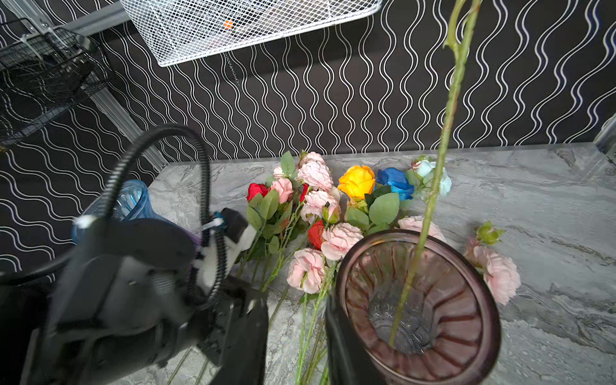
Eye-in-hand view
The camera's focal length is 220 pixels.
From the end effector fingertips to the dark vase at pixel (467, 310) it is 127 millimeters.
